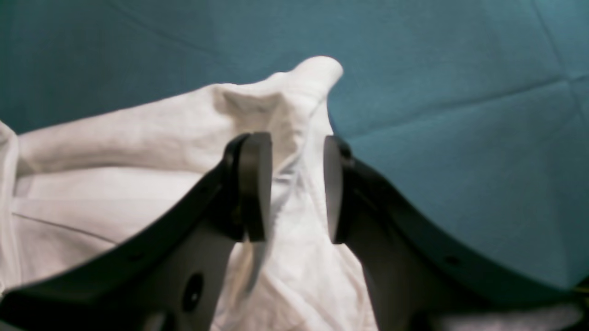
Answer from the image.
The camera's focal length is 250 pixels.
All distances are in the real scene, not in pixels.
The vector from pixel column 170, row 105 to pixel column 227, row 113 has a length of 37 mm.
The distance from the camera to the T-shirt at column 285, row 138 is 121 mm.
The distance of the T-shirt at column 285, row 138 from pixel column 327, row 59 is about 58 mm.
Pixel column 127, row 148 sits 158 mm from the camera.
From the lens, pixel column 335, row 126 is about 190 mm away.
